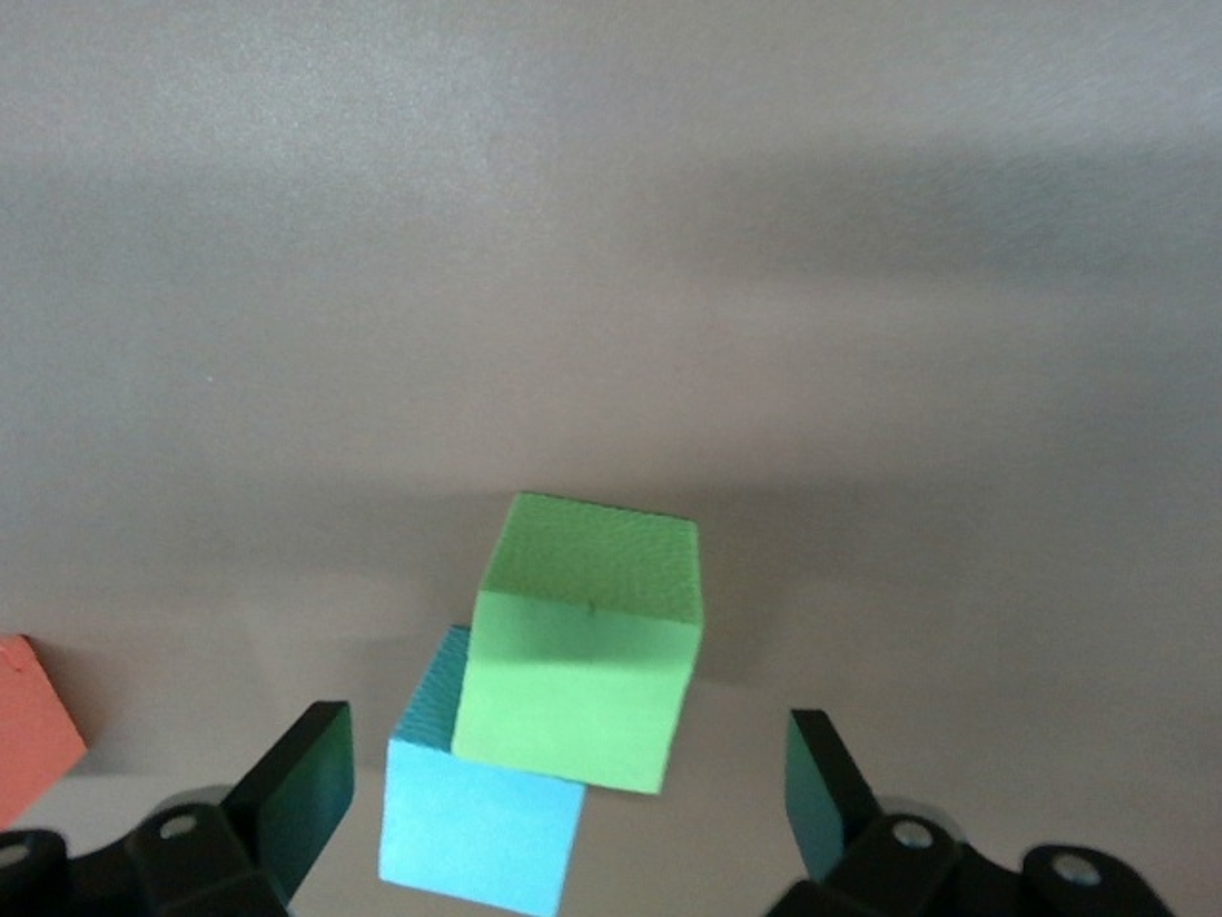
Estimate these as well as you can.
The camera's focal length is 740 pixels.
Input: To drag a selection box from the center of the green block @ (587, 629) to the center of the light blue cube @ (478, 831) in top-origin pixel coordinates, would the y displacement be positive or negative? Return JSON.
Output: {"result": "positive"}
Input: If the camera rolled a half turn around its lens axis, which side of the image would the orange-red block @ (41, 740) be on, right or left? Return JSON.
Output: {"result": "right"}
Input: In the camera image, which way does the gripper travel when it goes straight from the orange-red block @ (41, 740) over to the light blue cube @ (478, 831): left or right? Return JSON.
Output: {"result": "right"}
